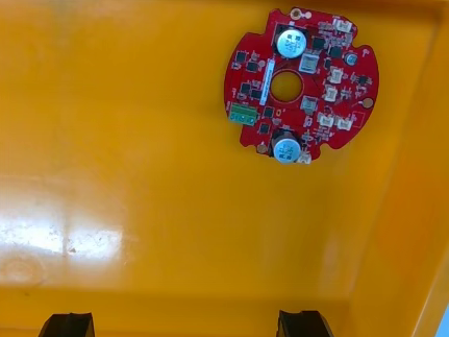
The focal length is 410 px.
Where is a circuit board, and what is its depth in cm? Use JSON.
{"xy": [339, 90], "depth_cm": 24.4}
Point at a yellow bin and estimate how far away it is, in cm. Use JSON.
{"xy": [97, 6], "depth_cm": 23.1}
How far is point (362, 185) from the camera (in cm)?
28.2
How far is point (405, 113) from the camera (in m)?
0.265
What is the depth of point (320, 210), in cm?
28.8
